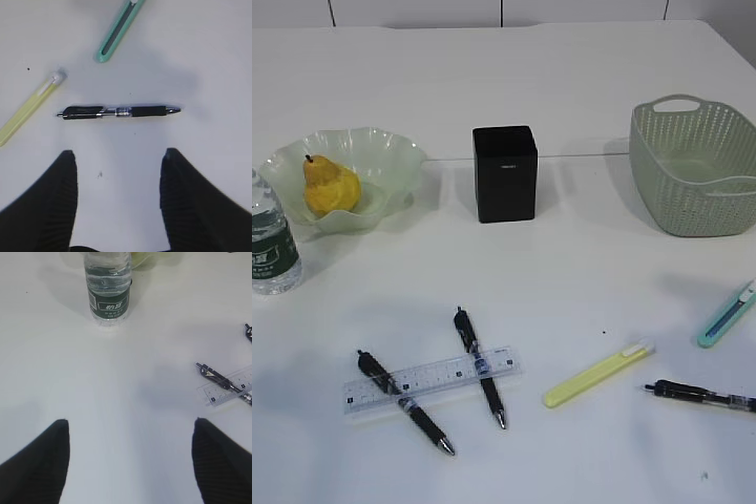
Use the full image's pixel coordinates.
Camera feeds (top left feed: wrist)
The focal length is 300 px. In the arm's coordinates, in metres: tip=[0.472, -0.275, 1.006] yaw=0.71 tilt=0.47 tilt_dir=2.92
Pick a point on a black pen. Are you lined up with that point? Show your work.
Black pen: at (118, 111)
Going straight down, the gripper lands at: (167, 108)
Offset right in the image ~ -0.056 m
Offset up in the image ~ -0.005 m
Image right, in the arm's axes = (cos(yaw), sin(yaw)) = (cos(0.71), sin(0.71)) = (0.758, 0.652)
Image up, in the arm's axes = (-sin(yaw), cos(yaw)) = (-0.652, 0.758)
Move = offset right * image right + offset up * image up = -0.056 * (0.758, 0.652) + (-0.005) * (-0.652, 0.758) = (-0.039, -0.040) m
Target = tip + move = (0.472, -0.275) + (-0.039, -0.040) = (0.433, -0.315) m
Length of the move = sqrt((-0.039)**2 + (-0.040)**2) = 0.056 m
Lined up (within 0.02 m)? 0.056 >= 0.02, so no
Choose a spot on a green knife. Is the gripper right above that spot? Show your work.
Green knife: at (127, 13)
Going straight down, the gripper lands at: (167, 108)
Offset right in the image ~ -0.048 m
Offset up in the image ~ 0.107 m
Image right, in the arm's axes = (cos(yaw), sin(yaw)) = (cos(0.71), sin(0.71)) = (0.758, 0.652)
Image up, in the arm's axes = (-sin(yaw), cos(yaw)) = (-0.652, 0.758)
Move = offset right * image right + offset up * image up = -0.048 * (0.758, 0.652) + 0.107 * (-0.652, 0.758) = (-0.106, 0.050) m
Target = tip + move = (0.472, -0.275) + (-0.106, 0.050) = (0.366, -0.225) m
Length of the move = sqrt((-0.106)**2 + 0.050**2) = 0.117 m
Lined up (within 0.02 m)? 0.117 >= 0.02, so no
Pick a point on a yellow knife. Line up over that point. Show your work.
Yellow knife: at (25, 111)
Going straight down, the gripper lands at: (167, 108)
Offset right in the image ~ -0.172 m
Offset up in the image ~ -0.007 m
Image right, in the arm's axes = (cos(yaw), sin(yaw)) = (cos(0.71), sin(0.71)) = (0.758, 0.652)
Image up, in the arm's axes = (-sin(yaw), cos(yaw)) = (-0.652, 0.758)
Move = offset right * image right + offset up * image up = -0.172 * (0.758, 0.652) + (-0.007) * (-0.652, 0.758) = (-0.126, -0.117) m
Target = tip + move = (0.472, -0.275) + (-0.126, -0.117) = (0.346, -0.392) m
Length of the move = sqrt((-0.126)**2 + (-0.117)**2) = 0.172 m
Lined up before the move (within 0.02 m)? 0.172 >= 0.02, so no
